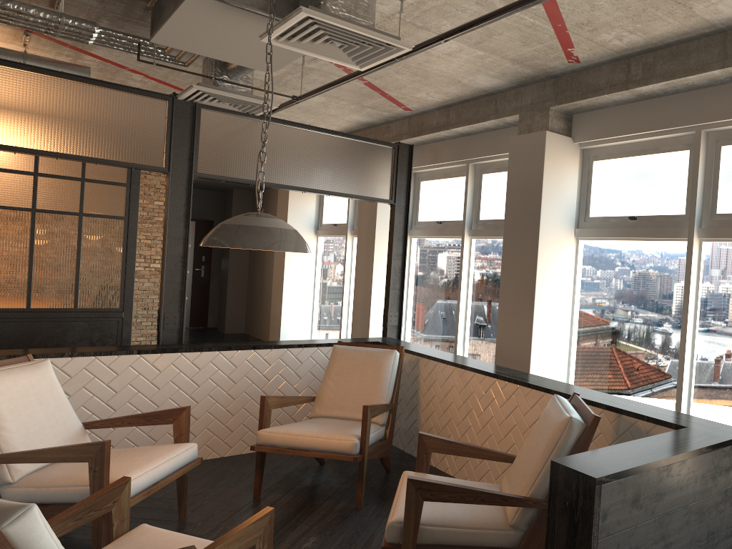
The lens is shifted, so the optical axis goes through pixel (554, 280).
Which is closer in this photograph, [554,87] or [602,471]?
[602,471]

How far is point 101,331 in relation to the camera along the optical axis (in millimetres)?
5334

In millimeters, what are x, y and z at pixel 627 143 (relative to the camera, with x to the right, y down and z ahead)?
(586, -1101, 4774)

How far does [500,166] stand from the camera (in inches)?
235

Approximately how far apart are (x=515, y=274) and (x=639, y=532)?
9.68ft

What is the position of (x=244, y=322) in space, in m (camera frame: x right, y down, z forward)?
(-5.78, 0.79, 11.09)

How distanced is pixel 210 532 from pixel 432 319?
3694 mm

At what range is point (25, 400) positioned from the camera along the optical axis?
2.98 m

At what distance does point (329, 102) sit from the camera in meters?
6.04

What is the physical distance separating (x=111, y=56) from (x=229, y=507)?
397 cm

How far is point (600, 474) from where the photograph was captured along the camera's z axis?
215cm

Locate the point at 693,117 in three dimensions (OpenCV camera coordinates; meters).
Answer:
(0.97, -1.14, 4.16)

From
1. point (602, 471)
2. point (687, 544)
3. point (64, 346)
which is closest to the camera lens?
point (602, 471)

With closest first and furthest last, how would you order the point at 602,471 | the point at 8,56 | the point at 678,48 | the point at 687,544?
the point at 602,471 → the point at 687,544 → the point at 678,48 → the point at 8,56

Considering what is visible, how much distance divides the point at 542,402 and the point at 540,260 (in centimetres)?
146

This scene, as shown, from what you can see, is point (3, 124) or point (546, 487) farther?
point (3, 124)

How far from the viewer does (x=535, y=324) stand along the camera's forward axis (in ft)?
15.9

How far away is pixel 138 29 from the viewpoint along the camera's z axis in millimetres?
4332

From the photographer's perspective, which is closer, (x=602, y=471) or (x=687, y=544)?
(x=602, y=471)

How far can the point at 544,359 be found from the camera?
4.92 metres

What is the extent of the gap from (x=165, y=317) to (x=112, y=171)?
162 cm

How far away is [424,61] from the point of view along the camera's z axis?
461 cm

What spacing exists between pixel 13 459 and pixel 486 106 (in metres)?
4.09
